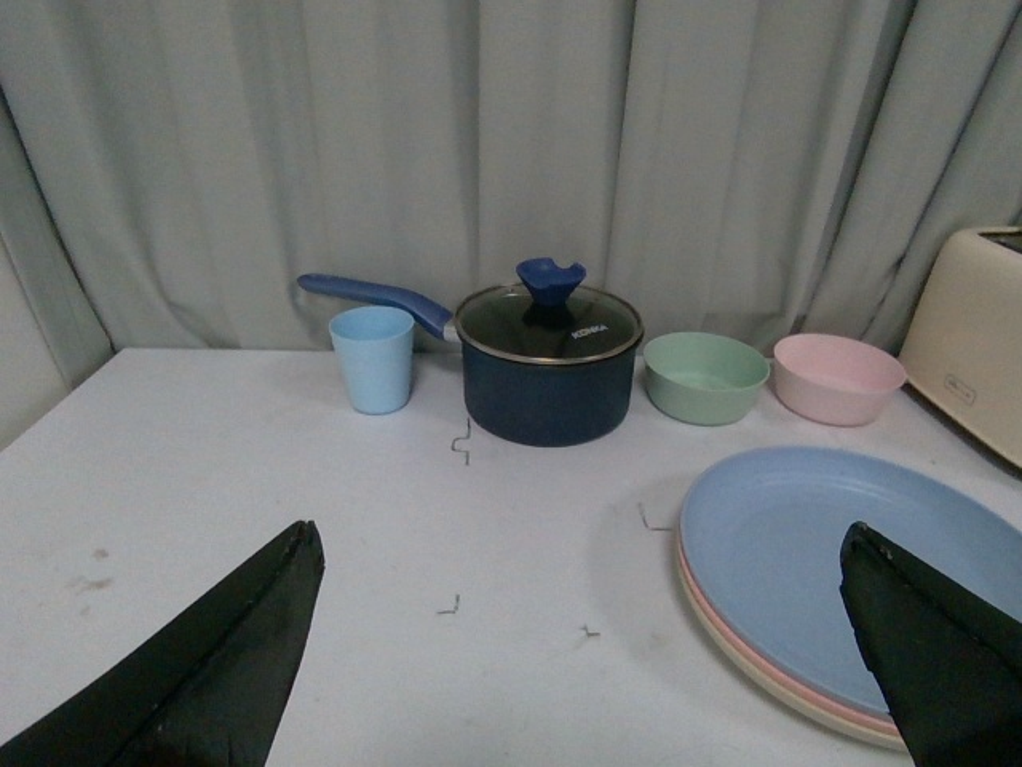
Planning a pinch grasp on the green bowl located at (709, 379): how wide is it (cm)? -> roughly 10.9cm
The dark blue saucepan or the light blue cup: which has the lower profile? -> the light blue cup
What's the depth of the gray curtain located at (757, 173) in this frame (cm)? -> roughly 59.0cm
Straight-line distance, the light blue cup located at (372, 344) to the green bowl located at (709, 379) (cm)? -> roughly 34.0cm
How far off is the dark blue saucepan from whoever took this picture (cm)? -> roughly 51.0cm
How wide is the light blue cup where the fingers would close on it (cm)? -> roughly 6.6cm
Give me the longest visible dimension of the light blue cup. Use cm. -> roughly 10.3cm
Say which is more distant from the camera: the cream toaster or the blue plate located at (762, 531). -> the cream toaster
